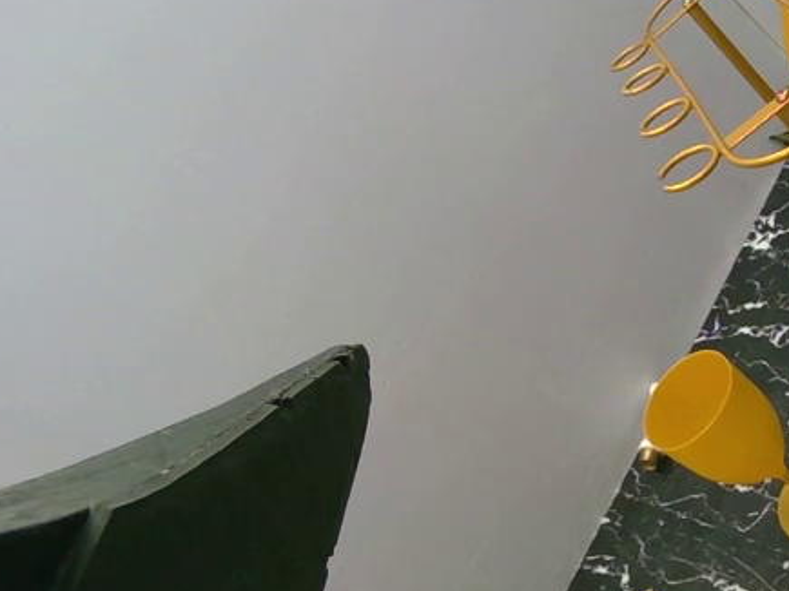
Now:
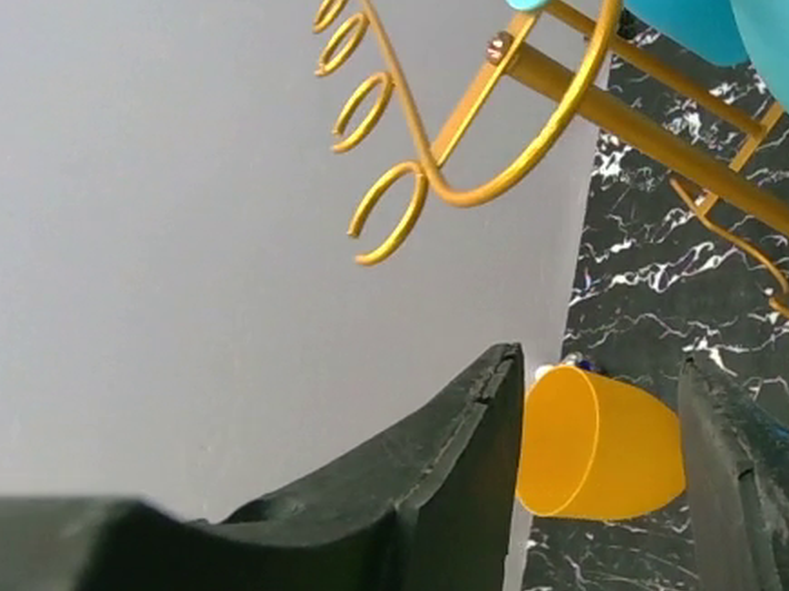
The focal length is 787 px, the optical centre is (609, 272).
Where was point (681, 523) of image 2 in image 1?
[745, 524]
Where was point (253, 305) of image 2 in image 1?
[469, 251]
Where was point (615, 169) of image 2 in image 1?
[765, 245]
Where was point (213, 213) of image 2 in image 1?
[466, 175]
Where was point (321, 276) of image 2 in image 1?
[522, 249]
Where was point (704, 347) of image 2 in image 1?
out of view
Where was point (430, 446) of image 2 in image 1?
on the gripper
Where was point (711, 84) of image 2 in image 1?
out of view
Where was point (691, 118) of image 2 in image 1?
out of view
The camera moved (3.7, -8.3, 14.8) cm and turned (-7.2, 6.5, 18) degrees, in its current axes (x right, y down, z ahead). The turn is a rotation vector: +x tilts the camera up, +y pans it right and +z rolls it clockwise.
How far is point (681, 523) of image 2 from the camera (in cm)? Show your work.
Same point in image 1: (745, 524)
Lens distortion: small
With the camera's turn undone = (745, 524) rotated by (7.2, -6.5, -18) degrees = (706, 379)
Parallax in y = 379 − 523 = -144 px
Pixels from centre = 379 − 272 = 107 px
Depth = (focal length × move down − pixels from centre × move ahead) / parallax = (787 × (-8.3) − 107 × 14.8) / (-144) = (-6532.1 − 1583.6) / (-144) = -8115.7 / (-144) = 56.4 cm
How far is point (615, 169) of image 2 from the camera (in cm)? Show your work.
Same point in image 1: (765, 245)
Lens distortion: small
With the camera's turn undone = (765, 245) rotated by (7.2, -6.5, -18) degrees = (646, 114)
Parallax in y = 114 − 169 = -55 px
Pixels from centre = 114 − 272 = -158 px
Depth = (focal length × move down − pixels from centre × move ahead) / parallax = (787 × (-8.3) − (-158) × 14.8) / (-55) = (-6532.1 − (-2338.4)) / (-55) = -4193.7 / (-55) = 76.2 cm
